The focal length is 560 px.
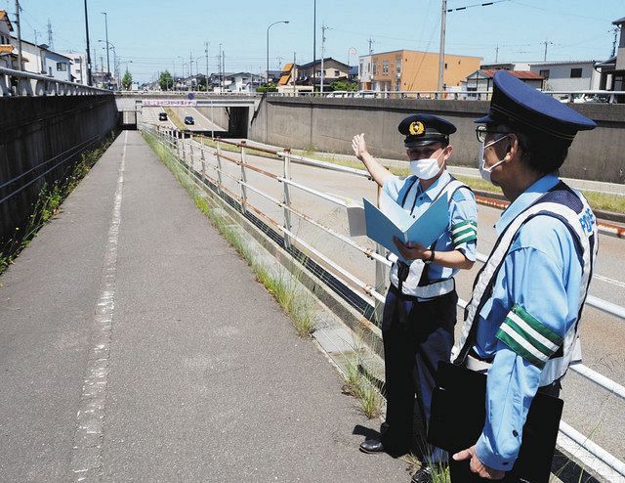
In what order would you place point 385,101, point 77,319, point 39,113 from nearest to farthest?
1. point 77,319
2. point 39,113
3. point 385,101

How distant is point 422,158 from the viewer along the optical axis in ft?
9.73

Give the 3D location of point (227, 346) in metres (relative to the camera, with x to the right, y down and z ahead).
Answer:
(-0.74, 0.91, 4.84)

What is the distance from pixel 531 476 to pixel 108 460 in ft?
7.84

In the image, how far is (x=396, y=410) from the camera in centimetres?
317

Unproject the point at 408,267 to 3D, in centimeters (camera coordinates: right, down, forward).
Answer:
(52, 14, 300)

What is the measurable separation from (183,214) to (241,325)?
6.46 metres

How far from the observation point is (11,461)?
126 inches

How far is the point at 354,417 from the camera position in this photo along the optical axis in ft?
11.9

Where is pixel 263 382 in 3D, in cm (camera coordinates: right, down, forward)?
(-37, 105, 415)

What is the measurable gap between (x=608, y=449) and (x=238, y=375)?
101 inches

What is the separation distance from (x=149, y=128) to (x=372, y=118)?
1677 centimetres

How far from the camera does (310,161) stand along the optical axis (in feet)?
20.2

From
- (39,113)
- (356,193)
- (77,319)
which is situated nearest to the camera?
(77,319)

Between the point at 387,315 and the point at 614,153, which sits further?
the point at 614,153

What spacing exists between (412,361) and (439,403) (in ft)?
3.53

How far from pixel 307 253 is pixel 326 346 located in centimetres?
318

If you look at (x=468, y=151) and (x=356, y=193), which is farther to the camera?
(x=468, y=151)

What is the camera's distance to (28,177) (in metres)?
10.0

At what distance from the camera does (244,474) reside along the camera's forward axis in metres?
3.08

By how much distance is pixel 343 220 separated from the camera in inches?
399

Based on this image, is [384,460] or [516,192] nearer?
[516,192]

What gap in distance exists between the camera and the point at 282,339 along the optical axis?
16.2 ft
